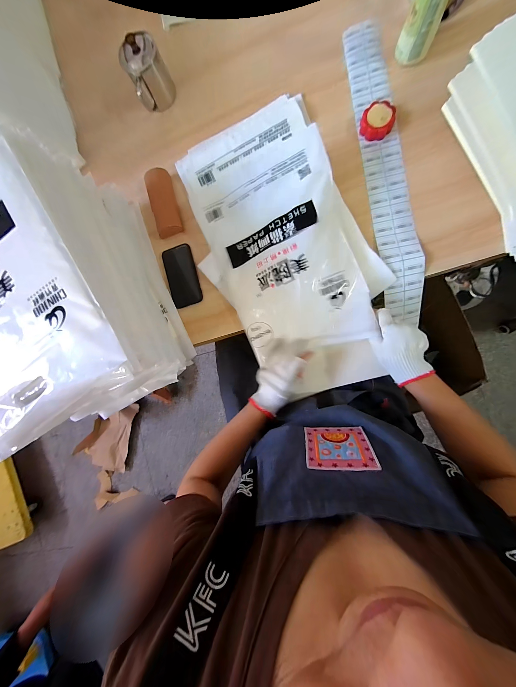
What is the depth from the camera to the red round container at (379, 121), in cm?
47.6
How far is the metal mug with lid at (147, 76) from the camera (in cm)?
52.9
